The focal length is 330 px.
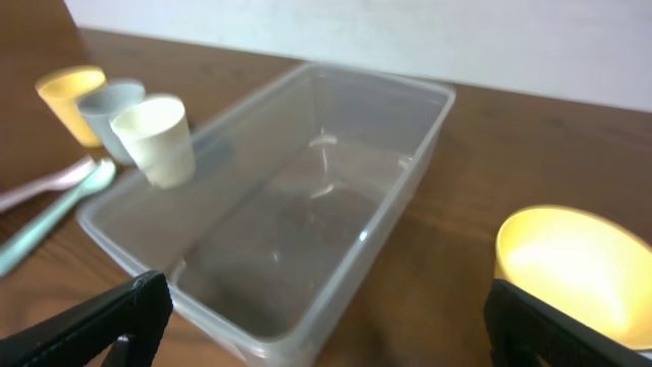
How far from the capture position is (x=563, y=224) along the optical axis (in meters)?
0.291

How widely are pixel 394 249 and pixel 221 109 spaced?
1.230 feet

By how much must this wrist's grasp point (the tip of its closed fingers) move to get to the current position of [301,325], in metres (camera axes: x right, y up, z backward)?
(-0.011, -0.041, -0.079)

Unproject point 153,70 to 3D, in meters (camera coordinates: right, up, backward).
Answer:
(-0.352, 0.231, -0.682)

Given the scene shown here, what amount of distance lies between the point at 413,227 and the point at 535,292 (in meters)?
0.119

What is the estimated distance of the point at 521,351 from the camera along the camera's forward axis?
80mm

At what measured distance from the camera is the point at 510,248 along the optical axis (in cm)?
30.6

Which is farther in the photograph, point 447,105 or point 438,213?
point 438,213

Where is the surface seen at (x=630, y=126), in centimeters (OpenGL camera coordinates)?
(43.7, 7.9, -46.6)

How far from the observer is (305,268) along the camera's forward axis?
0.311 m

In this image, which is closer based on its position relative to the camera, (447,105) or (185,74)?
(447,105)

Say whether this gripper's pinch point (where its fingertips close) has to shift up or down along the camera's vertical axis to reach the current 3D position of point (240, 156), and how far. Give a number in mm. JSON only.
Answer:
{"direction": "up", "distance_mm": 63}

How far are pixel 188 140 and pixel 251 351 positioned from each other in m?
0.208

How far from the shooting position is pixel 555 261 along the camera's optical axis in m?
0.303

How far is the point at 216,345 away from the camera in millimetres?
262

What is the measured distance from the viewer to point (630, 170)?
39.6cm

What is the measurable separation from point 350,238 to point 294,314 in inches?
3.76

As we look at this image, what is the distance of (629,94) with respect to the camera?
493 mm

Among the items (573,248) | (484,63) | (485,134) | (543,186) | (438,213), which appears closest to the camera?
(573,248)

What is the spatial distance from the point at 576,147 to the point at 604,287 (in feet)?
0.748

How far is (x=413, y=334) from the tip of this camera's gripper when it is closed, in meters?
0.203

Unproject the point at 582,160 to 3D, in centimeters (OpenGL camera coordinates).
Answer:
(32.8, 2.7, -41.4)

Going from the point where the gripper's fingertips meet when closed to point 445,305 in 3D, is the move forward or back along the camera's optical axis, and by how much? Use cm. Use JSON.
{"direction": "forward", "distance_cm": 18.5}

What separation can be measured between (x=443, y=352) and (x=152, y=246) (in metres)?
0.271

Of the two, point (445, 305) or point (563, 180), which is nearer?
point (445, 305)

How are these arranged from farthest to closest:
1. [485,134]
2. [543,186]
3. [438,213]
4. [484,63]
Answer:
[484,63] > [485,134] > [543,186] > [438,213]

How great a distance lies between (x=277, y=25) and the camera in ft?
2.178
